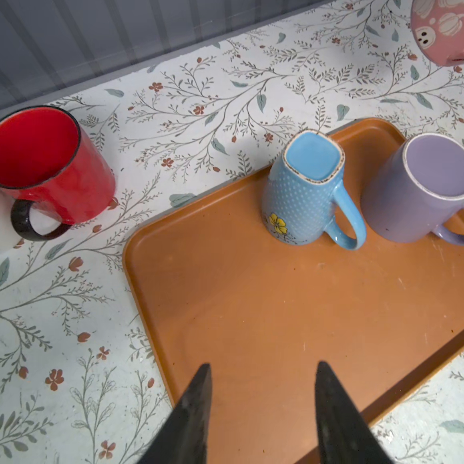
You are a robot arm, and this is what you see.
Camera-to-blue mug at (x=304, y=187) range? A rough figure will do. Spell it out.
Two hundred twenty-nine millimetres
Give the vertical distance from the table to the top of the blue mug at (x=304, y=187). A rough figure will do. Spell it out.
One hundred six millimetres
